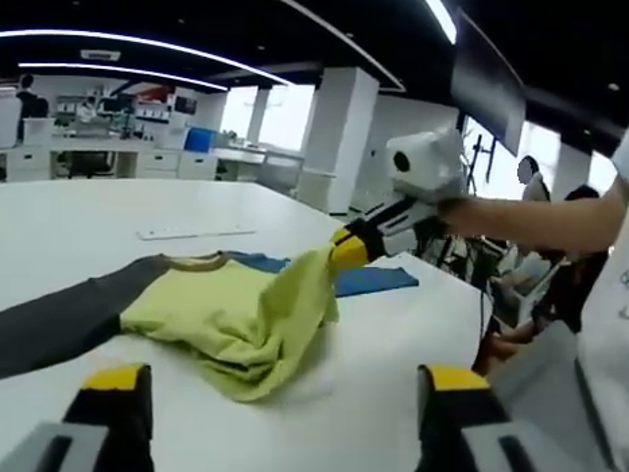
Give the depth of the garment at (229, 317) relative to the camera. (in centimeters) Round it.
Its depth is about 29 centimeters.

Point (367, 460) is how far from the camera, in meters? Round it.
Estimated at 0.20 meters.

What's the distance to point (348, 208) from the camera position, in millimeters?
About 5241 millimeters.

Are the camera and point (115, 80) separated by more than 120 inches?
yes

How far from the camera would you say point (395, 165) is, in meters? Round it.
Around 0.29 meters.

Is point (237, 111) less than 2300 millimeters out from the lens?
no

